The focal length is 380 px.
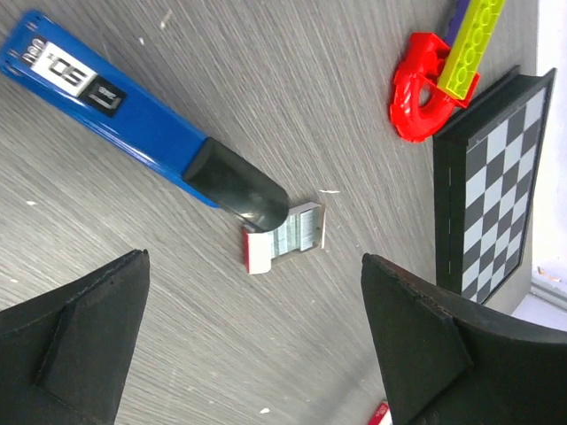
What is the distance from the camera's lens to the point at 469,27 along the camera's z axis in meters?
0.315

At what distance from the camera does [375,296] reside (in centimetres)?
13.2

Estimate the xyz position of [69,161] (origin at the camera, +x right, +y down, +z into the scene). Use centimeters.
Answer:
(-11.3, -2.7, 19.4)

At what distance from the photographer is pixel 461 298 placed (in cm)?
9.7

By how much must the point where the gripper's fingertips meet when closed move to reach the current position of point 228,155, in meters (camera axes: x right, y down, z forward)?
(-0.015, -0.046, 0.035)

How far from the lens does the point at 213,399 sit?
0.336m

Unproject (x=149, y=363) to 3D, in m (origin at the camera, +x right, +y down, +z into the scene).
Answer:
(-0.100, 0.112, 0.276)

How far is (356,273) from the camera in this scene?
0.404 metres

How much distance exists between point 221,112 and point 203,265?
0.109m

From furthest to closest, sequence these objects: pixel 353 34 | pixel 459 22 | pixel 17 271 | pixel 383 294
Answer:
pixel 459 22, pixel 353 34, pixel 17 271, pixel 383 294

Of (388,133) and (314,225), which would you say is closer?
(314,225)

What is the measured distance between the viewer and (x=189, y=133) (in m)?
0.180

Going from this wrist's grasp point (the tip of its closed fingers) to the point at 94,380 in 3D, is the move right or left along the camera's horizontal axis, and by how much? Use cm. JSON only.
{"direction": "left", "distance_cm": 3.8}

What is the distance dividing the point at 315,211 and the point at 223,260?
0.083 m

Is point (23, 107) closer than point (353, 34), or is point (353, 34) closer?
point (23, 107)

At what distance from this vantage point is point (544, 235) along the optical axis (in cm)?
72.6

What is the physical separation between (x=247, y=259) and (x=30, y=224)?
0.472 ft

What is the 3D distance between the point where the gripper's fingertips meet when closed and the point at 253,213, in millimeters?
56

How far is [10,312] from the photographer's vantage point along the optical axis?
0.083 meters

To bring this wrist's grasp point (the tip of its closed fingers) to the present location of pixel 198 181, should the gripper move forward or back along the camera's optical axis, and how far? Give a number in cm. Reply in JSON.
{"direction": "forward", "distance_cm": 3.1}

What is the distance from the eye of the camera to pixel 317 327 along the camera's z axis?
396 mm

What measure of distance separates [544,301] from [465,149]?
2.176ft

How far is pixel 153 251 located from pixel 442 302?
0.195m

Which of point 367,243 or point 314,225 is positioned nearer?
point 314,225

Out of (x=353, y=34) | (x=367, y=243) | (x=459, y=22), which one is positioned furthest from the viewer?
(x=367, y=243)

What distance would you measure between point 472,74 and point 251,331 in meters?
0.293

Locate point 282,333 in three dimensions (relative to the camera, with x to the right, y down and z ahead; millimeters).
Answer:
(-2, 115, 363)
